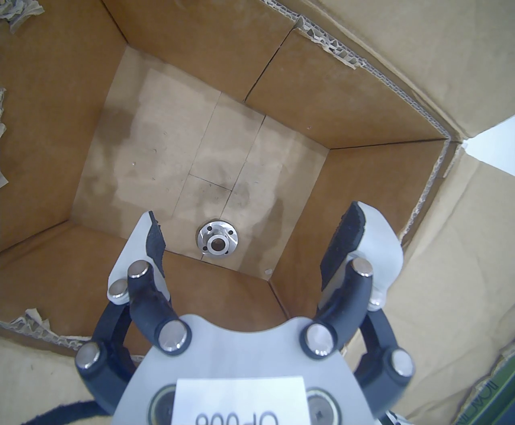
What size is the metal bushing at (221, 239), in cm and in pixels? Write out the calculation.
Physical size ≈ 5.5 cm
Edge pixels: (197, 239), (237, 239)
Size in the image = 237 - 197 = 40 px
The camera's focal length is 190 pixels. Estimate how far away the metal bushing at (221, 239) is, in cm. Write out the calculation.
Distance from the camera = focal length × physical size / size in the image = 190 × 5.5 / 40 = 26.1 cm
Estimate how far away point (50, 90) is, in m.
0.132
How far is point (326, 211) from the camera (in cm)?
24.0
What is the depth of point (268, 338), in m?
0.056
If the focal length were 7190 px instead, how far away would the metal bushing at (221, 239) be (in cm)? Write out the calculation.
Distance from the camera = focal length × physical size / size in the image = 7190 × 5.5 / 40 = 988.6 cm
